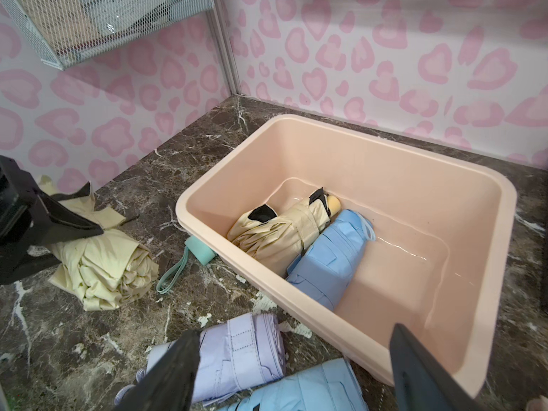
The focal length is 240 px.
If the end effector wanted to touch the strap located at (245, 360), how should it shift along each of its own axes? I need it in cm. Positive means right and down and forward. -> (-4.5, 16.6, 10.0)
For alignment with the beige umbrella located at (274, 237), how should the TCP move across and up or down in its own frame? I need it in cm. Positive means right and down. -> (-1.7, 8.0)
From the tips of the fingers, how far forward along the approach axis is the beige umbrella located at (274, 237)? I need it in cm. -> 19.3
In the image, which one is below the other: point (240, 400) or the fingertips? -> point (240, 400)
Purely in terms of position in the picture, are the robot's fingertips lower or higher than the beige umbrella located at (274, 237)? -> lower
